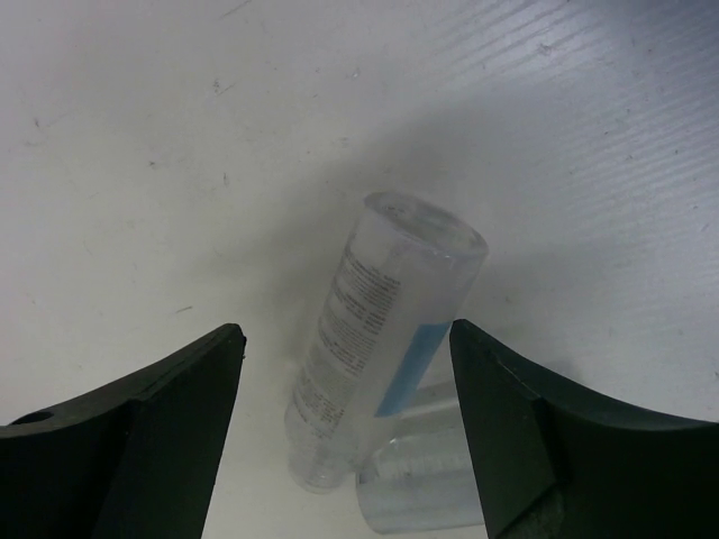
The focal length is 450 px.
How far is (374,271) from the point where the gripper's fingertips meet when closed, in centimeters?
3.5

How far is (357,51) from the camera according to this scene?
14.1cm

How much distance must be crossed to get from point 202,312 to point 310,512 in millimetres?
118

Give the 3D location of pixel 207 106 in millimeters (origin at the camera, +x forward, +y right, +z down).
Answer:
(163, -57, -62)

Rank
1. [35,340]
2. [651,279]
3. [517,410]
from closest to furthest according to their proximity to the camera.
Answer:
[517,410] → [651,279] → [35,340]

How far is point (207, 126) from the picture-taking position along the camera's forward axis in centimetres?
16.6

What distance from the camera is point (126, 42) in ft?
0.537

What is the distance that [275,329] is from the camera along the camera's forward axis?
0.191m

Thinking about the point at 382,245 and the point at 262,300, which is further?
the point at 262,300

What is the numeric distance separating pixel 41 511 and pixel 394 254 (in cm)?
8.6

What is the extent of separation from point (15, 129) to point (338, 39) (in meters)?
0.155

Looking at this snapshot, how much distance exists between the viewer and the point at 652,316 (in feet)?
0.470

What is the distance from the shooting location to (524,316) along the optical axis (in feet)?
0.512

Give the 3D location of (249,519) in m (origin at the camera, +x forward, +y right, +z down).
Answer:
(0.244, -0.062, 0.137)

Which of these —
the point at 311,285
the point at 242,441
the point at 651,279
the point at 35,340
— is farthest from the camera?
the point at 35,340

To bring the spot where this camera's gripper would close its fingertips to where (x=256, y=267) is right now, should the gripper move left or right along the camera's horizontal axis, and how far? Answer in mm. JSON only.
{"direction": "left", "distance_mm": 38}

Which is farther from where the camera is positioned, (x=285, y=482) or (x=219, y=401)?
(x=285, y=482)

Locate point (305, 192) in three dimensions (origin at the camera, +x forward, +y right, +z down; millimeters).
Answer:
(164, -21, -30)

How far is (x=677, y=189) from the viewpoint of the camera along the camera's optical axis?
5.06 inches

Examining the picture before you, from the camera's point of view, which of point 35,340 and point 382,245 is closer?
point 382,245

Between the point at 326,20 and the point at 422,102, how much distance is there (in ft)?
0.133

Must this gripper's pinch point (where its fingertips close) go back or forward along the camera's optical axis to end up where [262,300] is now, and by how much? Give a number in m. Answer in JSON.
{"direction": "forward", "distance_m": 0.038}

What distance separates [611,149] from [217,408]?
13.5 centimetres

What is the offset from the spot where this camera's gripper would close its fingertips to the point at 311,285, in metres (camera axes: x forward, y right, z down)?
(0.028, -0.015, -0.014)

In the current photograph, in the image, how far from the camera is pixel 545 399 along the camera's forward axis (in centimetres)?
8.0

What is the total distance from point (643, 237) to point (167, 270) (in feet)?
0.603

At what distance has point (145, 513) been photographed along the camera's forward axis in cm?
8.3
